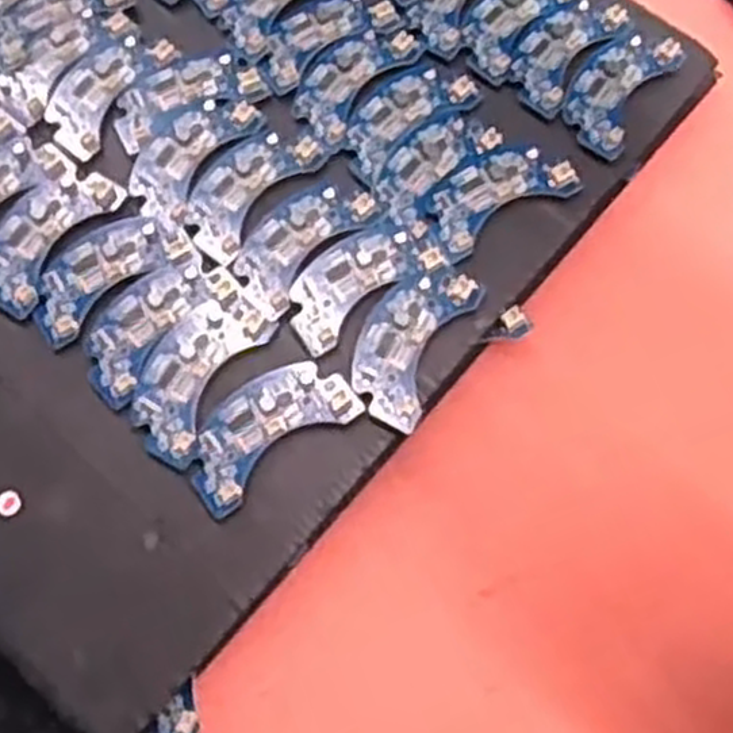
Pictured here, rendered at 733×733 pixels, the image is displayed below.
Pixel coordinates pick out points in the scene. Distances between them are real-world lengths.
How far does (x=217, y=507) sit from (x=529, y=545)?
0.117 metres

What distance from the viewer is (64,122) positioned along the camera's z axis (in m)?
0.426

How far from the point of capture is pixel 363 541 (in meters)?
0.408

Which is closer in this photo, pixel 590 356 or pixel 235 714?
pixel 235 714

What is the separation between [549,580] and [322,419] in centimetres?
10.3

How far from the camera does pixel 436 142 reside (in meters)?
0.419

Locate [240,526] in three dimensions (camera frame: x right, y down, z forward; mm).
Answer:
(-45, 55, 381)

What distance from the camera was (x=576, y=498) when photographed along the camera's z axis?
40.9cm

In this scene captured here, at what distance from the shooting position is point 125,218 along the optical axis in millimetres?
414

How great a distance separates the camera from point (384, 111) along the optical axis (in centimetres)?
42.6

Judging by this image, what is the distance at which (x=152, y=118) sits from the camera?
0.427 m

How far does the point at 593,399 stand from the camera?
16.64 inches

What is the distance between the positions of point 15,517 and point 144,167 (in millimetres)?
143

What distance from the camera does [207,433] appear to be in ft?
1.265

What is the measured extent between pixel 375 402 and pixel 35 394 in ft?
0.421

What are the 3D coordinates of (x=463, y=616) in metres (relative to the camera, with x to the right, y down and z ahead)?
(0.036, 0.090, 0.398)

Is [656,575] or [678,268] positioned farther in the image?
[678,268]

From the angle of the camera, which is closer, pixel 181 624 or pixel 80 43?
pixel 181 624

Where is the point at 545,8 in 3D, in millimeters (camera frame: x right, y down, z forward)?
(79, -158, 442)

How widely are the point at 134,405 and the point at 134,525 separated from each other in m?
0.043

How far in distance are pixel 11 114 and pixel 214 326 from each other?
131mm
